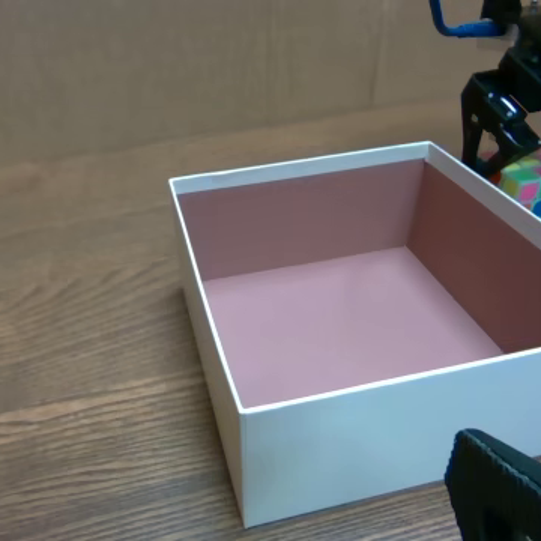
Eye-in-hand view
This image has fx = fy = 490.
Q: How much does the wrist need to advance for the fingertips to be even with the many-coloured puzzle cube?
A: ~11.3 inches
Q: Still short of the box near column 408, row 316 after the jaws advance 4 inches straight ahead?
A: yes
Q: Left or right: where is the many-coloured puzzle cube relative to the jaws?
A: right
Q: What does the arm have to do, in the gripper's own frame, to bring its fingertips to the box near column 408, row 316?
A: right by 5.3 inches, down by 4.0 inches, forward by 8.5 inches
